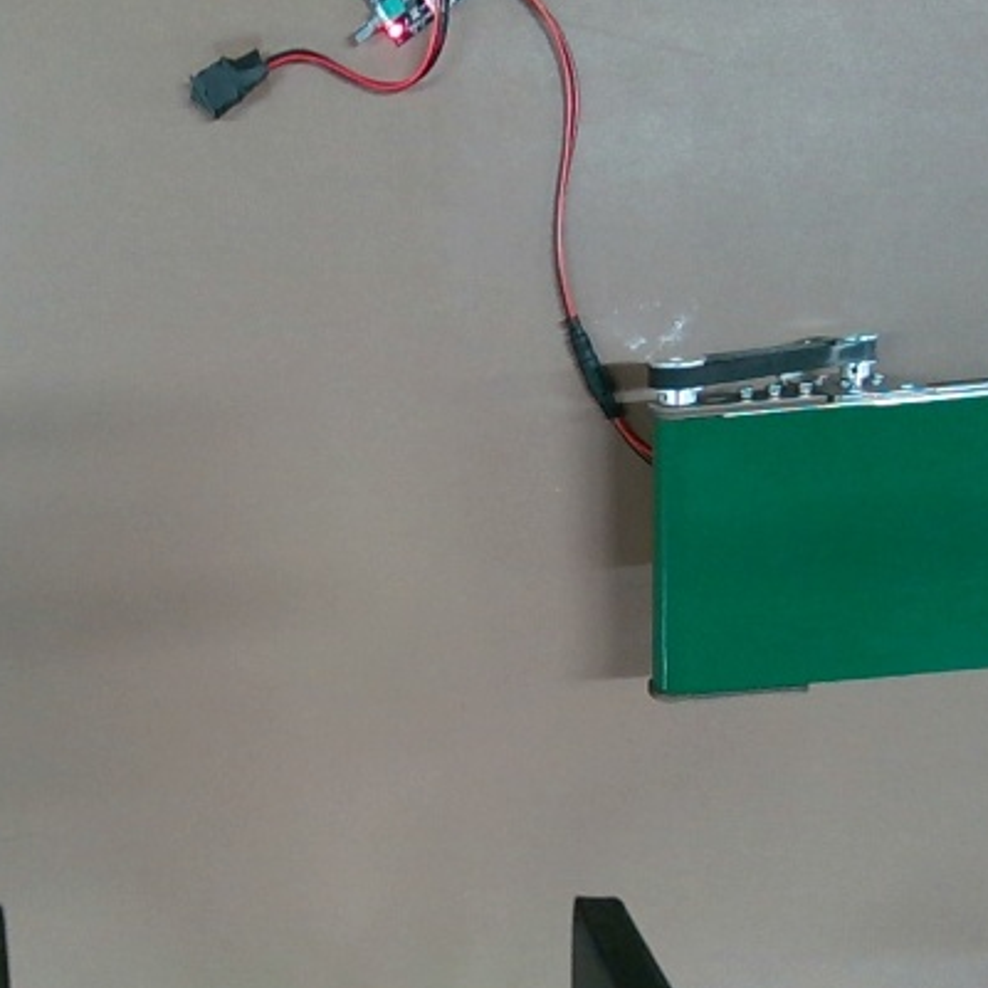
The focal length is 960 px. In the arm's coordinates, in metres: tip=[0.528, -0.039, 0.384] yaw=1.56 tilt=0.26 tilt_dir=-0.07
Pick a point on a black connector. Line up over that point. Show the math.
Black connector: pixel (226, 82)
Going straight down, the gripper lands at: (347, 432)
Offset right in the image ≈ -0.056 m
Offset up in the image ≈ 0.177 m
Image right, in the arm's axes = (cos(yaw), sin(yaw)) = (cos(1.56), sin(1.56)) = (0.011, 1.000)
Image up, in the arm's axes = (-sin(yaw), cos(yaw)) = (-1.000, 0.011)
Move = offset right × image right + offset up × image up = -0.056 × (0.011, 1.000) + 0.177 × (-1.000, 0.011) = (-0.178, -0.054) m
New position = tip + move = (0.528, -0.039) + (-0.178, -0.054) = (0.350, -0.093) m
Length of the move = √((-0.178)² + (-0.054)²) = 0.186 m
Lined up before the move (within 0.02 m)? 0.186 ≥ 0.02, so no
